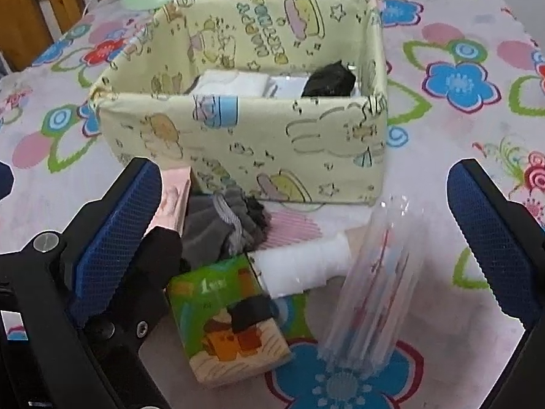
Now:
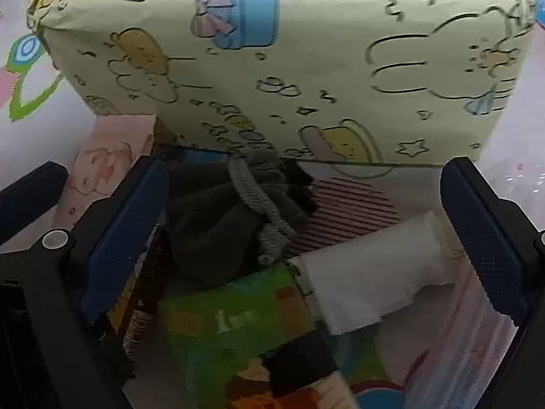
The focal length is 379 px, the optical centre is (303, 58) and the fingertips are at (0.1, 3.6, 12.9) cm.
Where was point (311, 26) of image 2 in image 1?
[256, 115]
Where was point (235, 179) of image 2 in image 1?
[216, 205]
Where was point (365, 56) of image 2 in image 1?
[285, 131]
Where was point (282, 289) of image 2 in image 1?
[242, 268]
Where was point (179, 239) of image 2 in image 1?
[184, 239]
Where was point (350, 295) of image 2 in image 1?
[285, 276]
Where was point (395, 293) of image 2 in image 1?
[314, 278]
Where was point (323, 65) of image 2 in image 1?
[264, 136]
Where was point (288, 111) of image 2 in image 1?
[248, 164]
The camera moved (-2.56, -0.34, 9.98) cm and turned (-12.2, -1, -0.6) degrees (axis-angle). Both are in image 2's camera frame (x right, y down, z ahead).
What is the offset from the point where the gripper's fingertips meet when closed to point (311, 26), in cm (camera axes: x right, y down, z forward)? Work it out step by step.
In image 1: (256, 115)
Lens distortion: small
Without the rotation = (256, 115) rotated by (12.2, 1, 0.6) degrees = (263, 33)
Shift in x = 263 - 311 = -48 px
Pixels from centre = 263 - 303 = -40 px
Depth = (focal length * move right - pixels from centre * move ahead) / shift = (379 * (-2.56) - (-40) * 9.98) / (-48) = (-970.24 - (-399.2)) / (-48) = -571.04 / (-48) = 11.9 cm
Right of the camera = (x - centre x) * depth / focal length = (311 - 303) * 11.9 / 379 = 0.3 cm
Down from the camera = (y - centre y) * depth / focal length = (26 - 58) * 11.9 / 379 = -1.0 cm
Offset = (right, down, depth) - fingertips = (0.3, -1.0, 11.9) - (0.1, 3.6, 12.9) = (0.2, -4.6, -1.0) cm
Between the fingers? no
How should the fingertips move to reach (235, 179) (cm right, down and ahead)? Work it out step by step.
In image 1: (216, 205)
Lens distortion: too large to triangulate
Estimated depth ≈ 13.5 cm
Right of the camera ≈ -2.5 cm
Down from the camera ≈ 4.5 cm
Offset = (right, down, depth) - fingertips = (-2.5, 4.5, 13.5) - (0.1, 3.6, 12.9) = (-2.6, 0.9, 0.6) cm
Between the fingers? maybe
